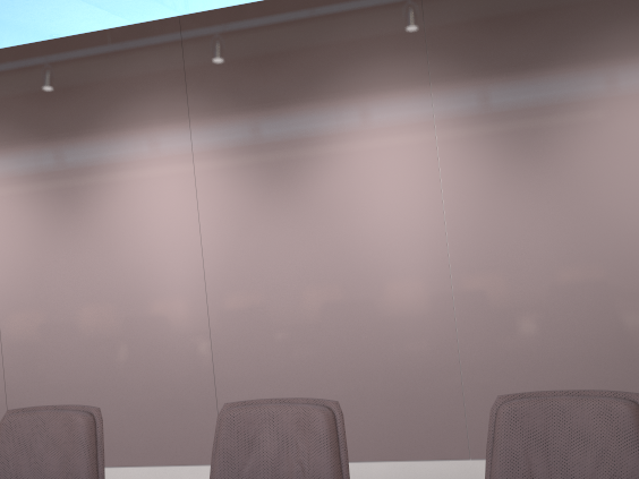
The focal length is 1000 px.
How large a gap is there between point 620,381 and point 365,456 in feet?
5.07

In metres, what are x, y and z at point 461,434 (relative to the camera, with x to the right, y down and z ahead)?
(0.83, 1.15, 6.07)

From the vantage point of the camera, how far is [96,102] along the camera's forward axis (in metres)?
6.60

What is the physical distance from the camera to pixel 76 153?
6.65 metres

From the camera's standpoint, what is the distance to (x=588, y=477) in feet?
10.2

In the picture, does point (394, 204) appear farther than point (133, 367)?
No

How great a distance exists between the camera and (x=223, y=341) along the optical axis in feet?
21.1

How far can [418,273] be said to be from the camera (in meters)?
6.11

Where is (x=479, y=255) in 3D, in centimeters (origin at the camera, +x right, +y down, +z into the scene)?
(93, 9, 601)

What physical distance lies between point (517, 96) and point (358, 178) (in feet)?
3.41

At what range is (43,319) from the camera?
6.74 m

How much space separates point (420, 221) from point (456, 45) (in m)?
1.06

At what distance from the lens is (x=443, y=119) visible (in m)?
6.04

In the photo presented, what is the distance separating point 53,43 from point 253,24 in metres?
1.43

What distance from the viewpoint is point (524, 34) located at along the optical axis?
19.4 feet

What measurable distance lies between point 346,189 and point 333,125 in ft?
1.33

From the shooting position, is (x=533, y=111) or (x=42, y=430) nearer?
(x=42, y=430)

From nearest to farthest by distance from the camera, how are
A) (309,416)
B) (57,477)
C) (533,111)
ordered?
(309,416)
(57,477)
(533,111)

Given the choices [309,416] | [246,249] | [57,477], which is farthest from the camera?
[246,249]

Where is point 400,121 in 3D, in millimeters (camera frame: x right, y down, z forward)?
(484, -711, 6108)

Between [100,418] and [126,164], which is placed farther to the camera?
[126,164]

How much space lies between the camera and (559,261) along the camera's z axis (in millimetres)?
5906

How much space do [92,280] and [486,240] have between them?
8.49 ft
